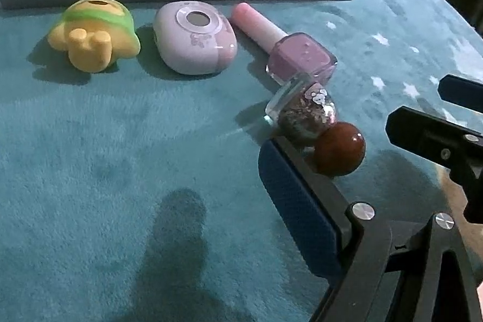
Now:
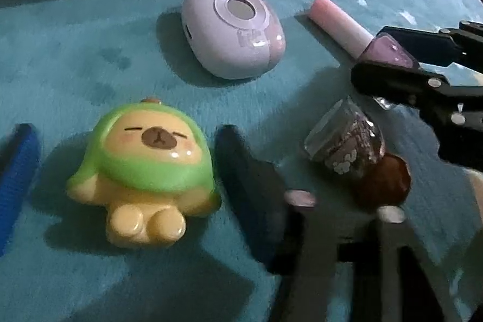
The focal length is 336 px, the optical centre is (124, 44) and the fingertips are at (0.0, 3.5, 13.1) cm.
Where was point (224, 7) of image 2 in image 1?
[184, 17]
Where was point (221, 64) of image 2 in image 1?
[177, 60]
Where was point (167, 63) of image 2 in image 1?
[138, 61]
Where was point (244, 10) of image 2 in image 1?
[200, 19]
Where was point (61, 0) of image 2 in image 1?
[62, 13]
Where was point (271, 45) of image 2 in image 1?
[222, 48]
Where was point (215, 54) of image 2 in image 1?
[173, 52]
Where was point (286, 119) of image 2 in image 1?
[230, 108]
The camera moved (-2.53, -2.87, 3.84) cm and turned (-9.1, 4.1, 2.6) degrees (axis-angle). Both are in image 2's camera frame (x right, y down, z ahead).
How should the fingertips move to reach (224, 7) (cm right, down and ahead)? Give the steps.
In image 1: (184, 17)
Lens distortion: small
Corrected for the turn = (184, 17) rotated by (9.1, -4.1, -2.6) degrees = (158, -40)
Parallax in x = 158 − 224 = -66 px
Pixels from centre = 158 − 124 = 34 px
Depth = (focal length × move right − pixels from centre × move ahead) / parallax = (336 × (-2.53) − 34 × 3.84) / (-66) = (-850.08 − 130.56) / (-66) = -980.64 / (-66) = 14.9 cm
Right of the camera ≈ 4.6 cm
Down from the camera ≈ -1.7 cm
Offset = (right, down, depth) − fingertips = (4.6, -1.7, 14.9) − (0.0, 3.5, 13.1) = (4.6, -5.2, 1.8) cm
Between the fingers? no
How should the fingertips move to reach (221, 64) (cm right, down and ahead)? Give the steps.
In image 1: (177, 60)
Lens distortion: small
Corrected for the turn = (177, 60) rotated by (9.1, -4.1, -2.6) degrees = (152, 5)
Parallax in x = 152 − 221 = -69 px
Pixels from centre = 152 − 124 = 28 px
Depth = (focal length × move right − pixels from centre × move ahead) / parallax = (336 × (-2.53) − 28 × 3.84) / (-69) = (-850.08 − 107.52) / (-69) = -957.6 / (-69) = 13.9 cm
Right of the camera ≈ 4.2 cm
Down from the camera ≈ 0.9 cm
Offset = (right, down, depth) − fingertips = (4.2, 0.9, 13.9) − (0.0, 3.5, 13.1) = (4.2, -2.6, 0.8) cm
Between the fingers? no
